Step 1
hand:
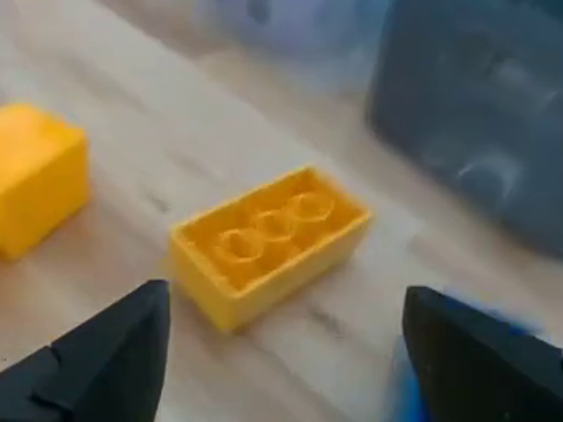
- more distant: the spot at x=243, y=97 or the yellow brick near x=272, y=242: spot at x=243, y=97
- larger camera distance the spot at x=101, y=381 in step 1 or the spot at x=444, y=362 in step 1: spot at x=444, y=362 in step 1
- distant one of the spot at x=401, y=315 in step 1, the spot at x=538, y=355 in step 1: spot at x=401, y=315 in step 1
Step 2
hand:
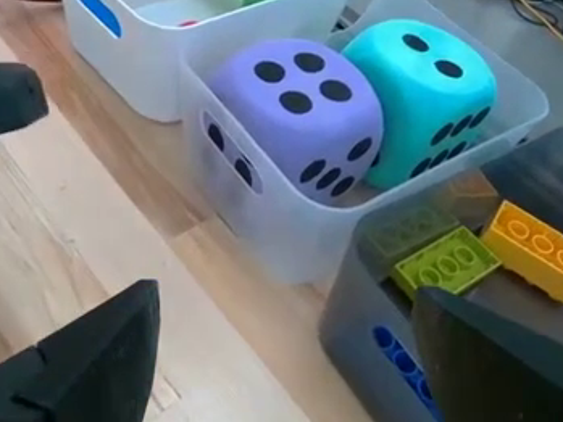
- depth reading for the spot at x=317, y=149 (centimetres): 26.4
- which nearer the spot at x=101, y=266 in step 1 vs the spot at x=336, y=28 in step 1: spot at x=101, y=266 in step 1
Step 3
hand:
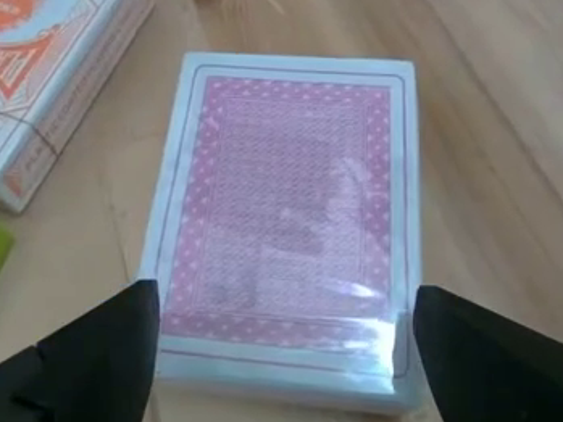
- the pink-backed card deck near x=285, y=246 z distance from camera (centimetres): 12.5
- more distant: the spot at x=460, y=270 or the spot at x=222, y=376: spot at x=460, y=270
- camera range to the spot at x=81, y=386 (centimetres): 6.5
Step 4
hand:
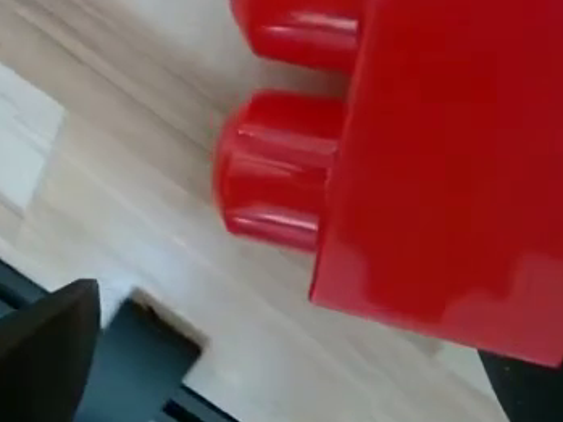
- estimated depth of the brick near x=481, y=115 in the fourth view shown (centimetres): 6.5
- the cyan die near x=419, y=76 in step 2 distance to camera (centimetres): 30.4
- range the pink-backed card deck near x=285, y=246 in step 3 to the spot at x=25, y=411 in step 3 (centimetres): 7.7
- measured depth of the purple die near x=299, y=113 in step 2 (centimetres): 26.3
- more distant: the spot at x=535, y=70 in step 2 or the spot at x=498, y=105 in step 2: spot at x=535, y=70 in step 2
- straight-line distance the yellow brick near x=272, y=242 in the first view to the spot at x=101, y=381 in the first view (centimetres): 10.3
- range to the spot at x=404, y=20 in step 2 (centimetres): 34.1
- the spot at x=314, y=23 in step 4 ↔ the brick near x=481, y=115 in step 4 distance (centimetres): 2.4
